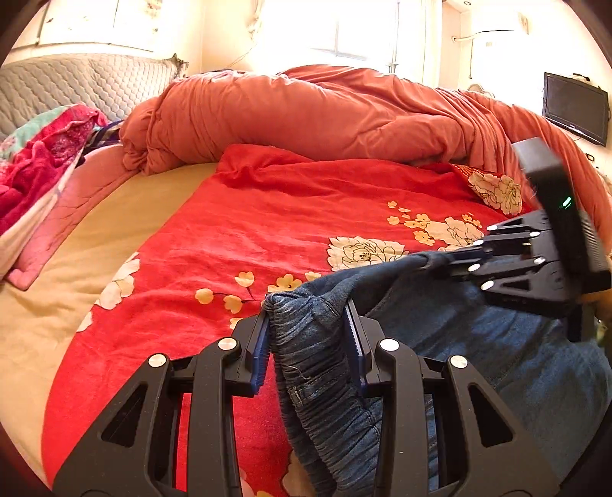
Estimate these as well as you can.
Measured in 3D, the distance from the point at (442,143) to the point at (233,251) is 51 centimeters.
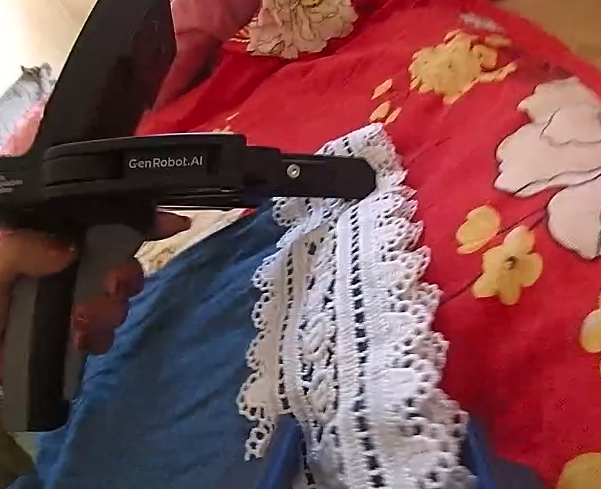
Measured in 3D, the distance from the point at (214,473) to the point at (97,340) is 9 centimeters.
